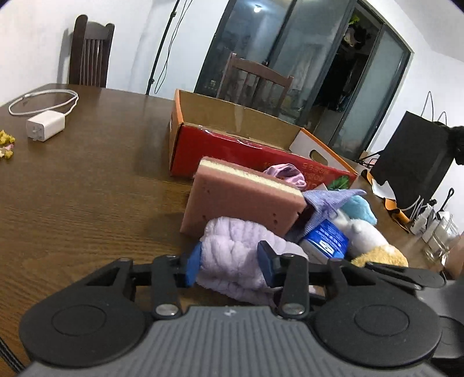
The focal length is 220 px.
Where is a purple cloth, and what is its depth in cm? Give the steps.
Position in the image: (287, 172)
Endpoints: (272, 165), (305, 181)
Size in the image = sqrt((305 - 272)^2 + (181 - 165)^2) = 37 px
Actual size: about 4.5 cm
Depth = focal length * actual size / size in the image = 220 * 4.5 / 37 = 26.8 cm
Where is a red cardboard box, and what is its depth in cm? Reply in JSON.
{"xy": [260, 138], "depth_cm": 50.7}
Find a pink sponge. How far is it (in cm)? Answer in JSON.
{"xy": [224, 189], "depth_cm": 17.2}
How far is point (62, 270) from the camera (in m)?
0.120
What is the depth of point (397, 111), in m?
2.093
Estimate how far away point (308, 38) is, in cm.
167.1
